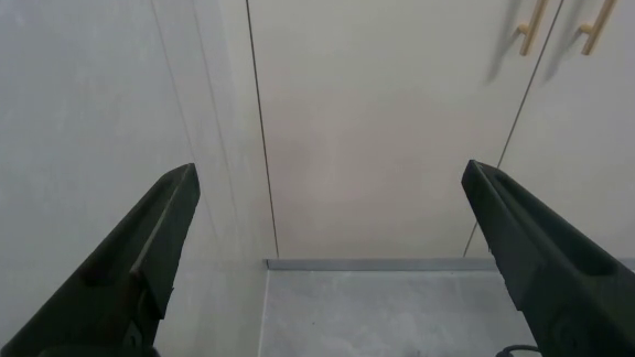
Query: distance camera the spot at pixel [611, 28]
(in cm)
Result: 45.6 cm
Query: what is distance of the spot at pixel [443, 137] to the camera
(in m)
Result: 0.551 m
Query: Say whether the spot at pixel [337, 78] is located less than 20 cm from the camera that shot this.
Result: no
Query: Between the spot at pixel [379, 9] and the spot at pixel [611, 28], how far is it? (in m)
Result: 0.293 m
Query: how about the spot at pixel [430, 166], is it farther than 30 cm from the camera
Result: yes
